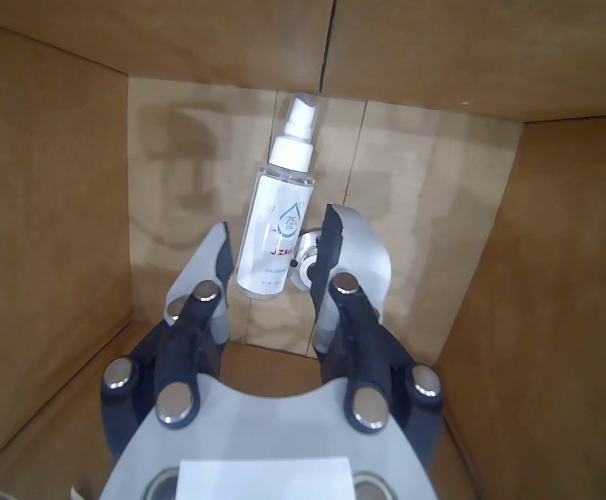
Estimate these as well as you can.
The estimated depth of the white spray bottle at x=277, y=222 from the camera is 164 mm.
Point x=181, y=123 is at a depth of 178 mm.
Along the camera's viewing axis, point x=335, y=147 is 183 mm out.
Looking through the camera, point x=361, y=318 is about 81 mm away.
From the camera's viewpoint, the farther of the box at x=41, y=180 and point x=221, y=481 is the box at x=41, y=180.
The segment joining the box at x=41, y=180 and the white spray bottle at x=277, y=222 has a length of 141 mm.
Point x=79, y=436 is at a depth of 145 mm.
